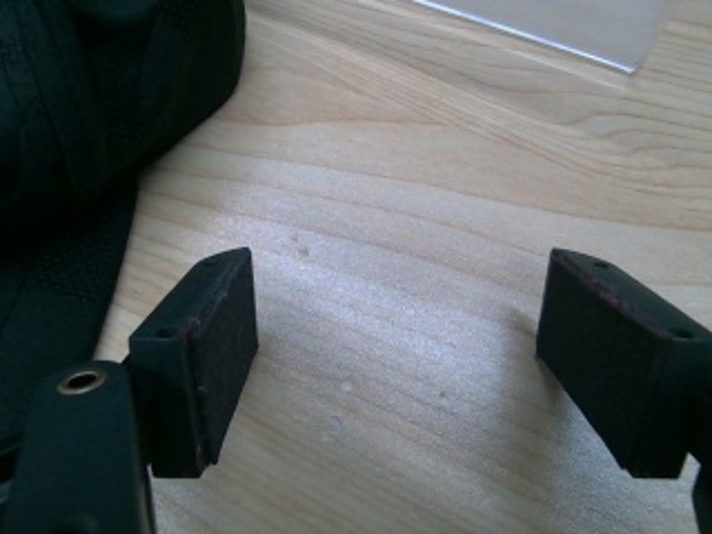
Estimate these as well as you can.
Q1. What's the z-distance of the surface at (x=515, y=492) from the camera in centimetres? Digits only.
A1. 10.1

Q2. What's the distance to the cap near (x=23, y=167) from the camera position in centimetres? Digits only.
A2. 10.4

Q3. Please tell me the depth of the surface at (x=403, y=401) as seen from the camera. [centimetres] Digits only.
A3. 11.0

